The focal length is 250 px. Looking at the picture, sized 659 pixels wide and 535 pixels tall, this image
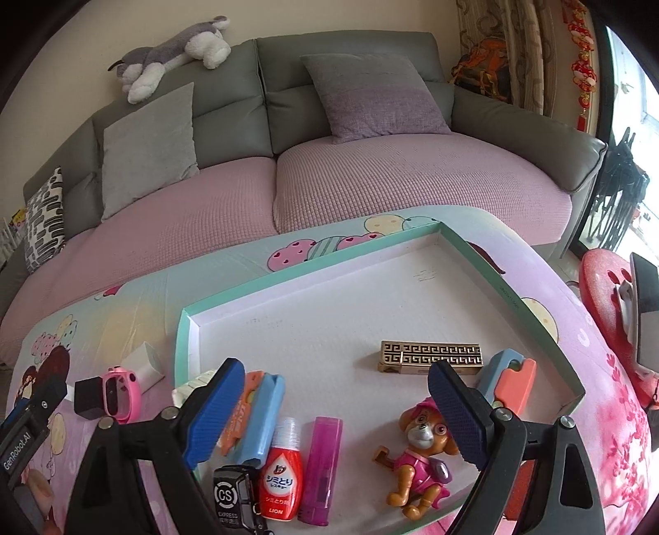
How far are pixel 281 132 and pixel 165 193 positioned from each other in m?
0.428

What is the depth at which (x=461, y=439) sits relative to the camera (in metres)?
0.071

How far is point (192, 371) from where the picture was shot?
0.195 m

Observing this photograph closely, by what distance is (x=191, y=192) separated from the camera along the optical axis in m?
0.527

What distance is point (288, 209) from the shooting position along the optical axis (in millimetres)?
436

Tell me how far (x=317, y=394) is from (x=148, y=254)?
0.413m

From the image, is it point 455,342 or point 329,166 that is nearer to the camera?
point 455,342

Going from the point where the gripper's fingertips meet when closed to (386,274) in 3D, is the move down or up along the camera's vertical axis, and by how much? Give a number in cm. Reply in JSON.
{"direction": "up", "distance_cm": 5.3}

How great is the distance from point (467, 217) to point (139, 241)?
609mm

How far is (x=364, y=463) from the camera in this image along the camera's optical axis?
14.2cm

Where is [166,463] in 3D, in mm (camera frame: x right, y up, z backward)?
(-47, -48, -47)

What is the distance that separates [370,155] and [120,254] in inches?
23.35

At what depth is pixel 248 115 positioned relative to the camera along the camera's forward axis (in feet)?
2.248

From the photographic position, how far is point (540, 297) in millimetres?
202

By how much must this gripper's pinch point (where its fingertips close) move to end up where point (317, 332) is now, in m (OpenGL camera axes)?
(-0.015, 0.000, -0.088)

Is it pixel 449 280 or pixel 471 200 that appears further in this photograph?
pixel 471 200

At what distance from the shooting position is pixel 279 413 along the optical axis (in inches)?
6.79

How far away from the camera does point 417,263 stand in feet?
0.835

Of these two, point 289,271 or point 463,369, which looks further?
point 289,271

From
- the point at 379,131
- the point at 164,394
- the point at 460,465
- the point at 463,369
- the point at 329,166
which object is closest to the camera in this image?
the point at 460,465

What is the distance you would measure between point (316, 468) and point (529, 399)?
16.9 cm

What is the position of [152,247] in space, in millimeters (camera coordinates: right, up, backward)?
(-346, 83, -388)

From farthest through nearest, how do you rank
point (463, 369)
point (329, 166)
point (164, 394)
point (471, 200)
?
point (329, 166), point (471, 200), point (164, 394), point (463, 369)

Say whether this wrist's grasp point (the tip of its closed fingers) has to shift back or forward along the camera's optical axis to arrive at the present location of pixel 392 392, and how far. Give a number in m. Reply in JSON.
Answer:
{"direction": "forward", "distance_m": 0.044}

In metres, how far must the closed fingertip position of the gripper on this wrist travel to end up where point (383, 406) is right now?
0.070

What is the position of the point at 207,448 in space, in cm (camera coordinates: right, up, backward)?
(-4.3, -5.4, -6.7)

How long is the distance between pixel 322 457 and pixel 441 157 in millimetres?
602
